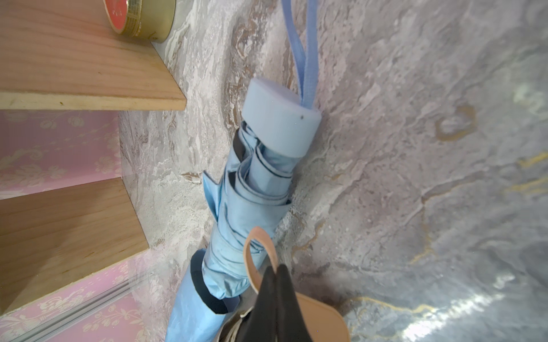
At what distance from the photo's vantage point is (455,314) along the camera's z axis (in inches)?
3.54

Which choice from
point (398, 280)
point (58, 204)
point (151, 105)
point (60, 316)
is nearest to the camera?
point (398, 280)

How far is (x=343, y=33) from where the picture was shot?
0.326ft

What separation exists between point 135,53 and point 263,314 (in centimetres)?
26.7

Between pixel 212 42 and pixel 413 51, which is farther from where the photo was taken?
pixel 212 42

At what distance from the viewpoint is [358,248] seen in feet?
0.377

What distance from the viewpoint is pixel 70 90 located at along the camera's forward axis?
14.6cm

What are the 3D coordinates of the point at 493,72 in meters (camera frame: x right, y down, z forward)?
(0.079, -0.032, 0.069)

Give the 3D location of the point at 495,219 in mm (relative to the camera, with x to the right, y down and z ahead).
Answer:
(88, 19, 76)

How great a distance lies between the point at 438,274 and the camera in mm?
92

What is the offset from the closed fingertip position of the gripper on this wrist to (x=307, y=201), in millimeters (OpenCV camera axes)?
(22, -29, 38)

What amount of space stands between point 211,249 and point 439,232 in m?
0.139

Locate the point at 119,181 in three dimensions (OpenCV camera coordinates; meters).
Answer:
(-0.401, 0.033, 0.498)

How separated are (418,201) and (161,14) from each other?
0.848 ft

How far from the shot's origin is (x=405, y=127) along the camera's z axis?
8.9 cm

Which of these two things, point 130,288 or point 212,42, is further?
point 130,288

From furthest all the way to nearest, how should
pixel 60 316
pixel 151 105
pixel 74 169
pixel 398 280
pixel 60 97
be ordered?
pixel 60 316, pixel 74 169, pixel 151 105, pixel 60 97, pixel 398 280

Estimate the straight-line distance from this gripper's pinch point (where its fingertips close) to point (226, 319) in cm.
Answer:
15.9

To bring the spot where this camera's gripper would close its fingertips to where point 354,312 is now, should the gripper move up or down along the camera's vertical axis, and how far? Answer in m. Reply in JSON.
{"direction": "down", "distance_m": 0.037}

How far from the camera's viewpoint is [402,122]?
9.0cm

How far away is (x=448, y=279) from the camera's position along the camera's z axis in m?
0.089

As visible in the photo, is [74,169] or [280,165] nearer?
[280,165]

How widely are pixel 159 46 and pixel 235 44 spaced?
0.459ft

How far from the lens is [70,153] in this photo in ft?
1.399

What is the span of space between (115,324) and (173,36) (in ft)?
3.274

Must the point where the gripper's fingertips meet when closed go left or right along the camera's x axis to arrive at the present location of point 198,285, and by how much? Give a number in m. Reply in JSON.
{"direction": "left", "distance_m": 0.081}

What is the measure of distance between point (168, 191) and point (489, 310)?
33.8cm
